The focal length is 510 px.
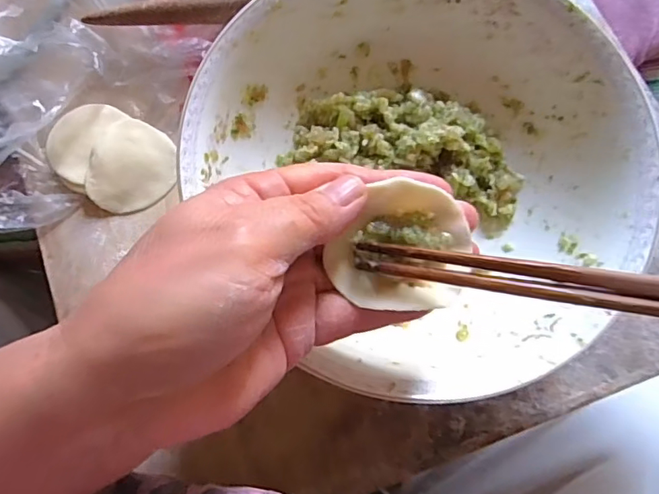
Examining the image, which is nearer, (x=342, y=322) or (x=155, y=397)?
(x=155, y=397)

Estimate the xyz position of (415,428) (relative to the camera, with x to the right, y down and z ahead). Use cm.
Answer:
(4.4, 9.5, 29.0)

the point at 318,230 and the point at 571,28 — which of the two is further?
the point at 571,28

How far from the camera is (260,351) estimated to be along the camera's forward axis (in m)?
0.18

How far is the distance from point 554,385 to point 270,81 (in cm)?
22.9

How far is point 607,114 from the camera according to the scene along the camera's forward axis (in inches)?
10.49

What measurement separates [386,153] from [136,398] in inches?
7.37

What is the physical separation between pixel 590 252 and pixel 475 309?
6.0 cm

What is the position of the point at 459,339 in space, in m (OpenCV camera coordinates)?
(0.061, 0.043, 0.259)

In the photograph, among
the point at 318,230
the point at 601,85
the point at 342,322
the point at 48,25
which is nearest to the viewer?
the point at 318,230

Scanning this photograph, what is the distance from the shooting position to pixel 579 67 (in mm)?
271

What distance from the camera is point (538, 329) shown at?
0.25 m

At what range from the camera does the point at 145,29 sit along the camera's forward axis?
31.2cm

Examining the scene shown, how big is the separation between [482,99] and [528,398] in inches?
6.68

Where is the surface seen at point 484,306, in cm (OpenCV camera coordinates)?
(7.7, 2.9, 27.5)

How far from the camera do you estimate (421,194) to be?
196 millimetres

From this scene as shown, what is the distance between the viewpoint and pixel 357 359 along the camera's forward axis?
0.23m

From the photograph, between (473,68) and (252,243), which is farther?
(473,68)

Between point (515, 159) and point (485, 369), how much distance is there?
12.9 centimetres

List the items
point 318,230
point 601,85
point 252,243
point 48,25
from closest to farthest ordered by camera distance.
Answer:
point 252,243 < point 318,230 < point 601,85 < point 48,25

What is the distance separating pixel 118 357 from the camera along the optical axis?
0.14 m

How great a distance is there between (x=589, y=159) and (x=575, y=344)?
0.10 m

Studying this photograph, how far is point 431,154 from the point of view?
283 millimetres
